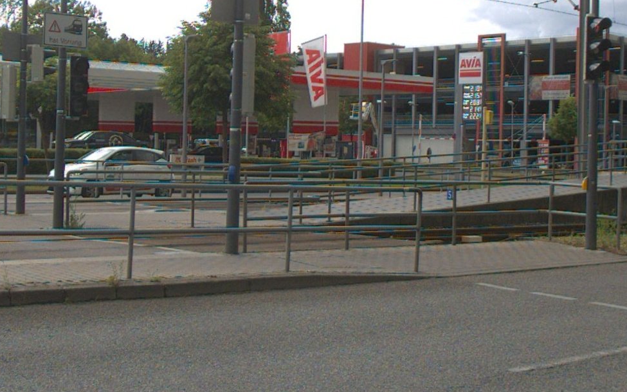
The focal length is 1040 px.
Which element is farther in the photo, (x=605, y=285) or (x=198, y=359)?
(x=605, y=285)

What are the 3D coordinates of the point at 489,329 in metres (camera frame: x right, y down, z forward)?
(1.47, 1.07, 8.96)

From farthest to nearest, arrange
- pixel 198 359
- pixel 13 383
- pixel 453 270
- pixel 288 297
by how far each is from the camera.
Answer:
pixel 453 270 > pixel 288 297 > pixel 198 359 > pixel 13 383

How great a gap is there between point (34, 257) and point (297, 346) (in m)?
4.94

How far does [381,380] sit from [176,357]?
1458 millimetres

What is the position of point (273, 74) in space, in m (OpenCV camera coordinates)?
(-1.61, -4.67, 41.94)

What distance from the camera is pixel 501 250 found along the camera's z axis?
1488cm

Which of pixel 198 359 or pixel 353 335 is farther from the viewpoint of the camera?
pixel 353 335

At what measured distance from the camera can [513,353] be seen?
26.4 ft

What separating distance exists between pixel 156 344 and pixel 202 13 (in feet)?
122

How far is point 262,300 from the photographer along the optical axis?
390 inches

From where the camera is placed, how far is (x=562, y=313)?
1004 cm

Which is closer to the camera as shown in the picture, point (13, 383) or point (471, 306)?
point (13, 383)

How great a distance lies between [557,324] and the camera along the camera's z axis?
30.5 ft

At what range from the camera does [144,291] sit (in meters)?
9.54

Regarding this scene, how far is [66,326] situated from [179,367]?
5.13 ft

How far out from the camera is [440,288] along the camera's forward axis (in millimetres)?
11375

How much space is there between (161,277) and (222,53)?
32.6 m

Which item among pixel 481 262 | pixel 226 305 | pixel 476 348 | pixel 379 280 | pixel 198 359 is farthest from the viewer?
pixel 481 262

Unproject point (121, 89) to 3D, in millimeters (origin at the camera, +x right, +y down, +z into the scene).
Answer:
(-13270, -7037, 70829)

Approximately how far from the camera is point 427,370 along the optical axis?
290 inches

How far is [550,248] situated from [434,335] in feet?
24.0

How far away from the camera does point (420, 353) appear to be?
25.7ft
